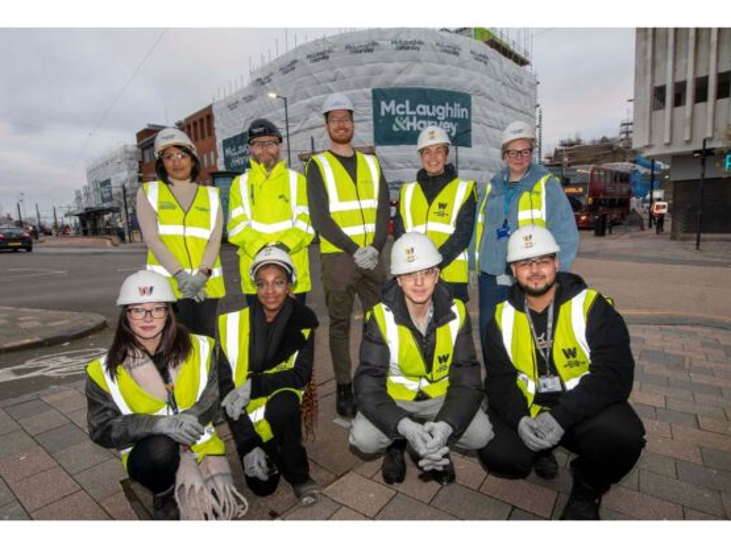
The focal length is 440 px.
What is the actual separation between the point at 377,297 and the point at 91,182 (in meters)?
88.6

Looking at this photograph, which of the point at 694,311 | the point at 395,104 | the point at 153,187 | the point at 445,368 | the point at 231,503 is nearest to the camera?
the point at 231,503

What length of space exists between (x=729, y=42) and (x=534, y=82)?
70.1 feet

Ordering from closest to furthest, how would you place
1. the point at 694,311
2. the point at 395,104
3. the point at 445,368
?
the point at 445,368 → the point at 694,311 → the point at 395,104

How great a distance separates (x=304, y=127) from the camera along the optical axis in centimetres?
3230

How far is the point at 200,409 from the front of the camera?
8.01 ft

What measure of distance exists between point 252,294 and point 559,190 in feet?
7.90

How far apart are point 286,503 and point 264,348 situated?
2.87 ft

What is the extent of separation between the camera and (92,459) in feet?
9.47

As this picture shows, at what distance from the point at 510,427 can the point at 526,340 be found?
1.66 ft

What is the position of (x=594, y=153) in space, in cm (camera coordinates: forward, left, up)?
(7693, -3944, 2078)

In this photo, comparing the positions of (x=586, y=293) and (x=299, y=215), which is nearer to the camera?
(x=586, y=293)

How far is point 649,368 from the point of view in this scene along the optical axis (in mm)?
4319

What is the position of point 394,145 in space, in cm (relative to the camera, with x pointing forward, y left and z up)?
(3075, -200, 896)

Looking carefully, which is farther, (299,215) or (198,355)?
(299,215)

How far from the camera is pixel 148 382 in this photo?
238cm

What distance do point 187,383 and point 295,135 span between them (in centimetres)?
3298

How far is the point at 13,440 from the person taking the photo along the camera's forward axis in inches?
123

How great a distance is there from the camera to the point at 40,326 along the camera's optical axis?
6354 mm

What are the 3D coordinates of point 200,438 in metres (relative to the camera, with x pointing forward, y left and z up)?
(2.43, 0.92, -0.91)

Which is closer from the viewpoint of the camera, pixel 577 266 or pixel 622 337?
pixel 622 337

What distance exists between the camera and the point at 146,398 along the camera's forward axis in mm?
2347

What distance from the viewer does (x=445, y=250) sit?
3469 mm
